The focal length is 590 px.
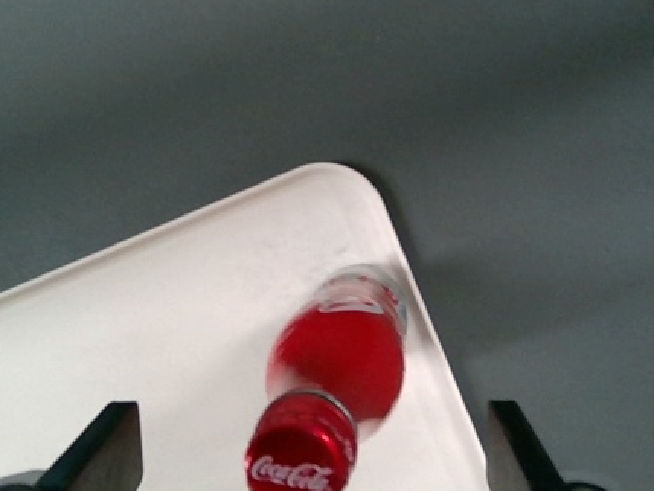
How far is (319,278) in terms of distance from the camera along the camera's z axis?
0.33m

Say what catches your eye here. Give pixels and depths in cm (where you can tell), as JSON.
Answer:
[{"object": "cream-white tray", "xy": [78, 346], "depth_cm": 34.2}, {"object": "coke bottle", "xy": [339, 395]}]

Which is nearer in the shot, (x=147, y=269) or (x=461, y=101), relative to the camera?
(x=461, y=101)

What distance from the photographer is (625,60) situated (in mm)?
298

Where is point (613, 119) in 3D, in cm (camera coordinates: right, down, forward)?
(15.2, -6.7, 30.2)

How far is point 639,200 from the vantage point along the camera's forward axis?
305 mm

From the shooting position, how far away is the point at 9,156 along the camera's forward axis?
33.5 centimetres

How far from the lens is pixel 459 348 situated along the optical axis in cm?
32.2

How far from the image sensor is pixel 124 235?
334mm

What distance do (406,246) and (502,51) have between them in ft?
0.38

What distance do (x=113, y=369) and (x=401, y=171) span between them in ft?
0.65

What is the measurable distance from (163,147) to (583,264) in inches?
9.35

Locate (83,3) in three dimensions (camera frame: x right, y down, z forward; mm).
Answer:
(-136, -135, 323)

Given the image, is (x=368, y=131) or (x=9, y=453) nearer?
(x=368, y=131)

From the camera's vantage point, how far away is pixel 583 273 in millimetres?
312

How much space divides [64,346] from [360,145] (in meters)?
0.20

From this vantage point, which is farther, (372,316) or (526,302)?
(526,302)

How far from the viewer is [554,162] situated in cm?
30.7
